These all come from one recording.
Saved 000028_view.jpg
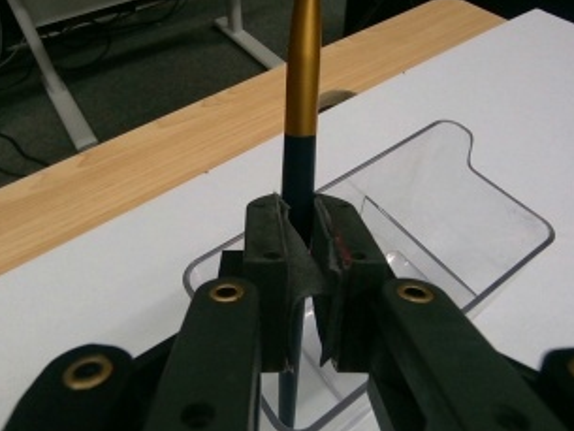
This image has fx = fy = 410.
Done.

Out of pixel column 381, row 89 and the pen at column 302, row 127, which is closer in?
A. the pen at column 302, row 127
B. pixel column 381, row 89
A. the pen at column 302, row 127
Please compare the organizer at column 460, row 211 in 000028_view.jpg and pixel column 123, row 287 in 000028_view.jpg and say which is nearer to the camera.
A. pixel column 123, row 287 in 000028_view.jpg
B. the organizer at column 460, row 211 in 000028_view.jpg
B. the organizer at column 460, row 211 in 000028_view.jpg
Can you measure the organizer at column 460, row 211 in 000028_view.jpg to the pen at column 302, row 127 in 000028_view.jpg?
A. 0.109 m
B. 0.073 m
A. 0.109 m
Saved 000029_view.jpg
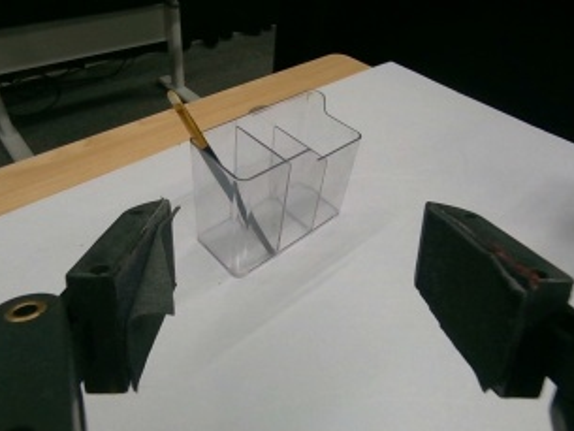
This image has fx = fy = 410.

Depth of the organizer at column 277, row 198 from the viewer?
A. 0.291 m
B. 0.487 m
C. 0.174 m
A. 0.291 m
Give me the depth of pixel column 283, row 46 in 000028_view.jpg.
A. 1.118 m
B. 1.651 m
B. 1.651 m
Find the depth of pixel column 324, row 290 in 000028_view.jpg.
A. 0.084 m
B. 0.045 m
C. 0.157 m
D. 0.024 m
A. 0.084 m
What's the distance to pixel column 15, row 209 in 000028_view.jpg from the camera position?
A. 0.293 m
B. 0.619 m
A. 0.293 m
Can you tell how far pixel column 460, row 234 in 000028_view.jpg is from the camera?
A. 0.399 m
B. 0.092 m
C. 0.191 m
C. 0.191 m
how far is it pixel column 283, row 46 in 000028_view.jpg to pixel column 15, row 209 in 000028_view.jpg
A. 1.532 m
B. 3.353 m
A. 1.532 m
